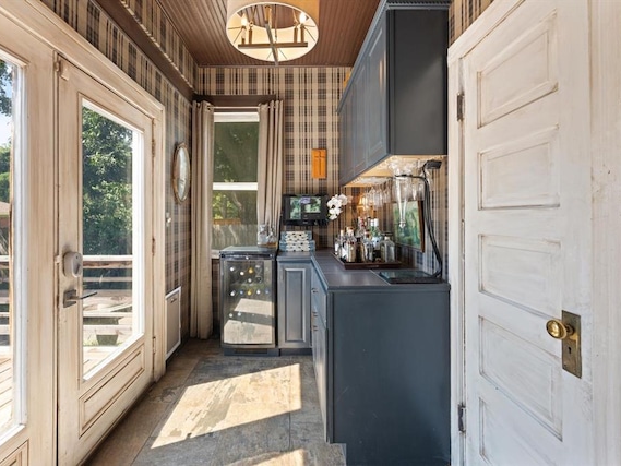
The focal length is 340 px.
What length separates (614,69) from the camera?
2.71 feet

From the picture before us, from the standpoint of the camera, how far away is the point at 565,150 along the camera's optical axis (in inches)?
38.4

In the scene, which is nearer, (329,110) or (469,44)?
(469,44)

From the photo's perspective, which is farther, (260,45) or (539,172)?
(260,45)

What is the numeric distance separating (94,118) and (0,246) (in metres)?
0.93

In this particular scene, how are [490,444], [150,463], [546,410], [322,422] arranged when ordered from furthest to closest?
[322,422] → [150,463] → [490,444] → [546,410]

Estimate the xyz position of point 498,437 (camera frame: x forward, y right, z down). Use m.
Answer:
(1.35, 0.76, 0.82)

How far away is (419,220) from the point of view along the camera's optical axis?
2.11 metres

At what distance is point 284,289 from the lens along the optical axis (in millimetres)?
3223

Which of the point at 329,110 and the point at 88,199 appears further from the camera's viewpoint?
the point at 329,110

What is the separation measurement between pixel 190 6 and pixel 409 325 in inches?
118

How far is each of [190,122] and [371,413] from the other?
333 cm

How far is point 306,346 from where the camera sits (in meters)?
3.26

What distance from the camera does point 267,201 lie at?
12.2ft

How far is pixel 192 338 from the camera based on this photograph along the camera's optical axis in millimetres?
3686

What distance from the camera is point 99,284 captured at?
205cm

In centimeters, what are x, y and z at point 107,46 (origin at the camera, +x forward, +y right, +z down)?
(208, -126, -116)

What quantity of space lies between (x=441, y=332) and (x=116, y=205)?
2169 millimetres

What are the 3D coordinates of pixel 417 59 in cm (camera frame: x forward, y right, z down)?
(172, 55, -89)

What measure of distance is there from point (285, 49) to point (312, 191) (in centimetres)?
180

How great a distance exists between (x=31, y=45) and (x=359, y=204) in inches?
112

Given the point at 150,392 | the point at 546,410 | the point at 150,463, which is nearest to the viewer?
the point at 546,410

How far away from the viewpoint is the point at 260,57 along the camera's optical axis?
2.21 meters
